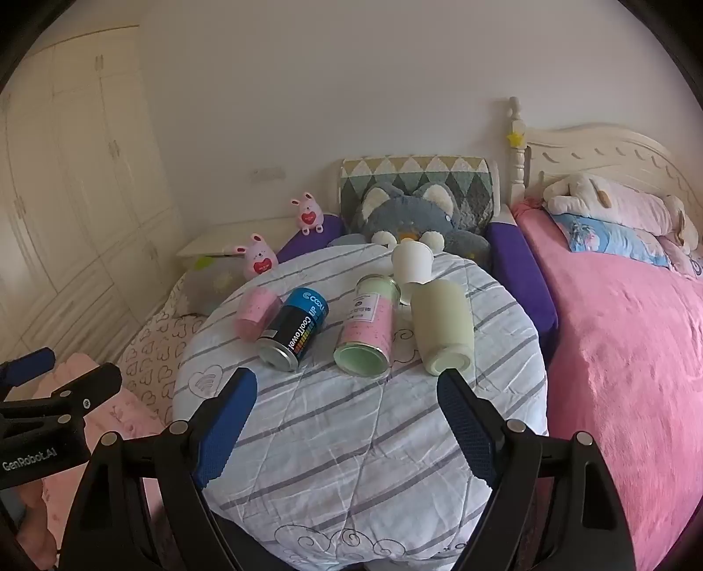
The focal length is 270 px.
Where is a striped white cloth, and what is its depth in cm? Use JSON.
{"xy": [342, 468], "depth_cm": 23.9}
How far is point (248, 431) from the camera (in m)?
0.285
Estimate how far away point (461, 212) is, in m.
0.986
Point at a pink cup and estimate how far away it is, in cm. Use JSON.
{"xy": [259, 304], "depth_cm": 40.1}
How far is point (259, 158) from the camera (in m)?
1.369
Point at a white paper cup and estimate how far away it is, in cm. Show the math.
Position in the image: (411, 258)
Edge pixels: (393, 271), (431, 271)
Size in pixels = 431 - 393 = 38 px
Actual size ~ 6.0 cm
Depth = focal length * actual size / size in pixels = 270 * 6.0 / 38 = 42.6 cm
